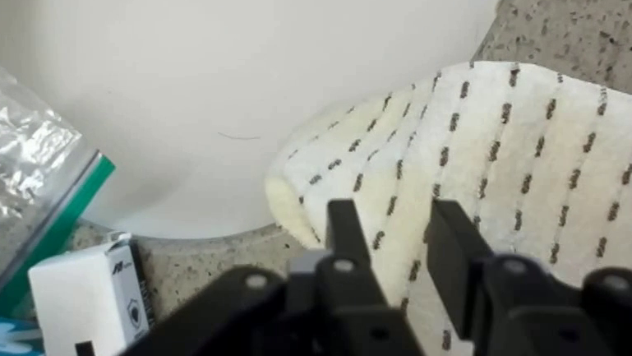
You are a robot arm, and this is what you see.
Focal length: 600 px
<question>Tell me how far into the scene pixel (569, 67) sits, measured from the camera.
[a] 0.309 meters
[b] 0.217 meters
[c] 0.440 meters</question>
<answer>a</answer>
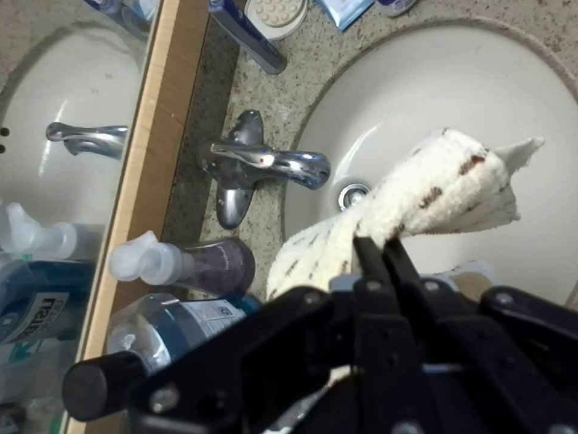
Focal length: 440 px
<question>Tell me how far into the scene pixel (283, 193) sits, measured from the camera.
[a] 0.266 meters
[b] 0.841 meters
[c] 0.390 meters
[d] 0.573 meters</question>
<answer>d</answer>
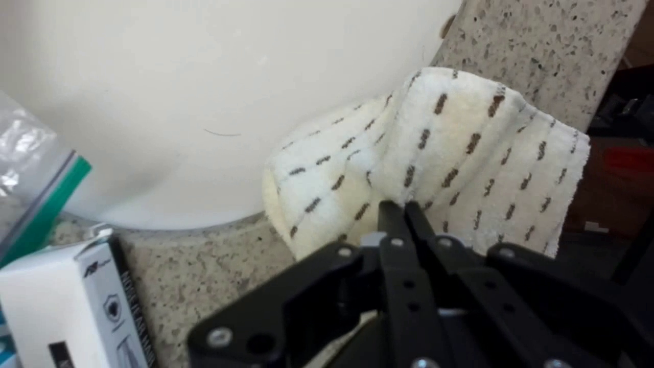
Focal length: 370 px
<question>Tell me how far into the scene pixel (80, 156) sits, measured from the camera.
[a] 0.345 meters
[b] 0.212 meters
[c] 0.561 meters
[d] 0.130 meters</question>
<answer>b</answer>
